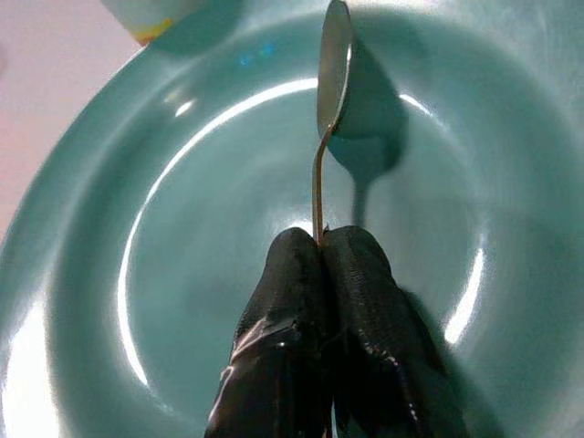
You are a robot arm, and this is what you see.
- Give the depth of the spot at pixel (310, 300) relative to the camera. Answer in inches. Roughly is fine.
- About 3 inches.
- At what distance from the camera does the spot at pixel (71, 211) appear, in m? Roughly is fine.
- About 0.16 meters.
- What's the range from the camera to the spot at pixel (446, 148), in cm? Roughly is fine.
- About 11 centimeters.
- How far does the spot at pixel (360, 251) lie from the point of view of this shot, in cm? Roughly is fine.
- About 8 centimeters.
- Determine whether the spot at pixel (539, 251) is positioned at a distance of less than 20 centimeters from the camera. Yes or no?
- Yes.
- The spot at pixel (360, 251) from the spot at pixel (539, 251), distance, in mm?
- About 44 millimeters.
